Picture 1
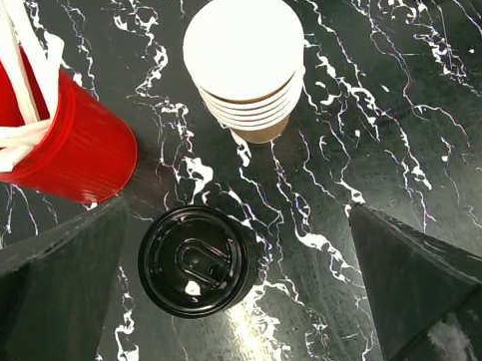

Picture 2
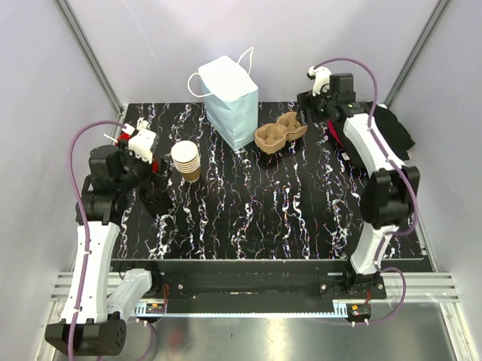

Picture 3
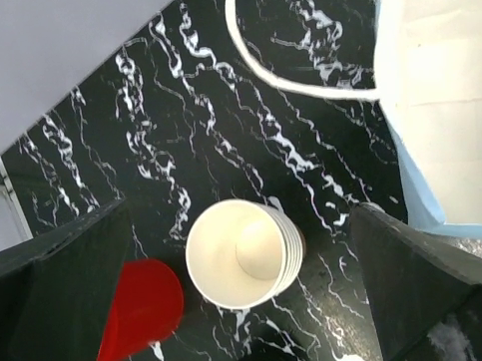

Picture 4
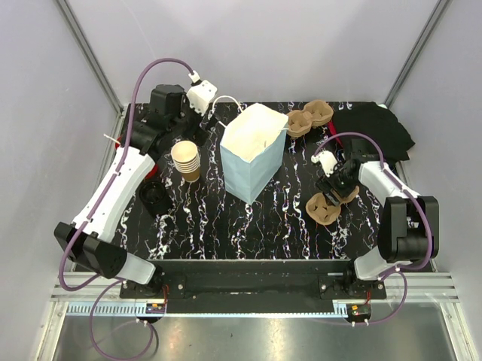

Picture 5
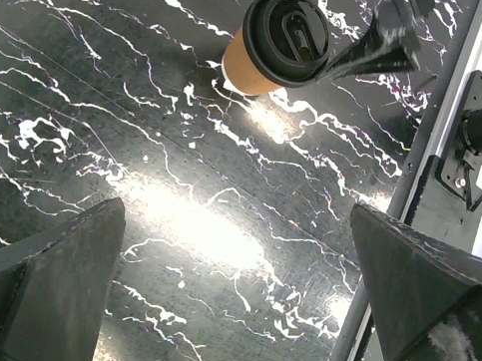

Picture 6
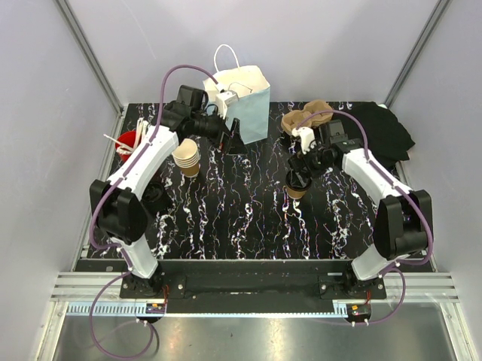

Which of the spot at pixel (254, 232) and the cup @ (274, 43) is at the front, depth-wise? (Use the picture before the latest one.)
The cup @ (274, 43)
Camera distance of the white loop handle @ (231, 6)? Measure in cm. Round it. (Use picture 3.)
52 centimeters
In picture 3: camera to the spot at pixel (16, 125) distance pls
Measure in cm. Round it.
61 centimeters
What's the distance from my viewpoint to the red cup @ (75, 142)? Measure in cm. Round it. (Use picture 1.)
32 centimeters
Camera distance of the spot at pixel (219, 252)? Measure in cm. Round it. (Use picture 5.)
40 centimeters
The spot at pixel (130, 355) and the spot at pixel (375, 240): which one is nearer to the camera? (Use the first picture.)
The spot at pixel (375, 240)
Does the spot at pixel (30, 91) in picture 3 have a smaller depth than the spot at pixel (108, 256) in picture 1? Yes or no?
No
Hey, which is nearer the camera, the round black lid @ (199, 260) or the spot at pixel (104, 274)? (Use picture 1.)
The spot at pixel (104, 274)
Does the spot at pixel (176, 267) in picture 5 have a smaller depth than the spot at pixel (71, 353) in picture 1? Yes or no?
No
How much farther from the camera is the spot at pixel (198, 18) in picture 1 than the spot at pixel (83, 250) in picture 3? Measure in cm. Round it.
18 centimeters
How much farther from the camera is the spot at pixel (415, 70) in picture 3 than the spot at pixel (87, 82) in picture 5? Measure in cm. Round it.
8 centimeters
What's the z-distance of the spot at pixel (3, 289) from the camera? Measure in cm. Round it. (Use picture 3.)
7 centimeters
